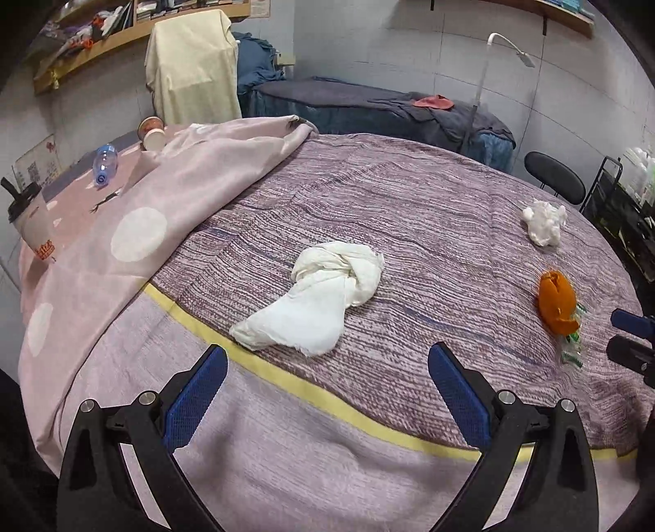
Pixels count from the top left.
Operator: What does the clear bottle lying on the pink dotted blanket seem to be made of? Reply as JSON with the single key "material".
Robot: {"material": "plastic"}
Operator: Report the depth value at the crumpled white wad near (543,223).
Robot: Roughly 0.208 m
Operator: I need the actual distance from the crumpled white wad near (543,223) to the pink dotted blanket near (135,229), not the on-screen one.
Robot: Roughly 0.451 m
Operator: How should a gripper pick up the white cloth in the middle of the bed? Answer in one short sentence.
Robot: Pinch a raised fold of the cloth and lift it straight up, taking care not to grab the bedspread beneath.
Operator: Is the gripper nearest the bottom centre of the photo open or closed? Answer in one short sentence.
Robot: The gripper is open, with a wide gap between its two blue-padded fingers.
Operator: Can you estimate how far the tipped paper cup near (152,133) is from the twisted white tissue near (319,299)?
Robot: Roughly 0.645 m
